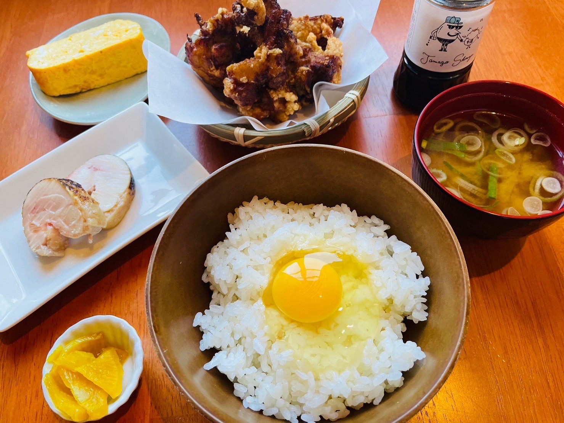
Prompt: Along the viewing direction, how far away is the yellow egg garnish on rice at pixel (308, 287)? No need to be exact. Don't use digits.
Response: twenty-nine centimetres

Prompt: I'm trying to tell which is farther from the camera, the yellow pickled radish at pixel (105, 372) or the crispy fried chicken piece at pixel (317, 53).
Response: the crispy fried chicken piece

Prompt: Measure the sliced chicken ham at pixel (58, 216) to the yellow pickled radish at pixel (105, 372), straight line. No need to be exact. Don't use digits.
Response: twelve centimetres

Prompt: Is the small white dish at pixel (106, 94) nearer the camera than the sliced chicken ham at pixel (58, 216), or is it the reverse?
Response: the sliced chicken ham

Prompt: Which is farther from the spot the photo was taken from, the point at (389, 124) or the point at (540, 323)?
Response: the point at (389, 124)

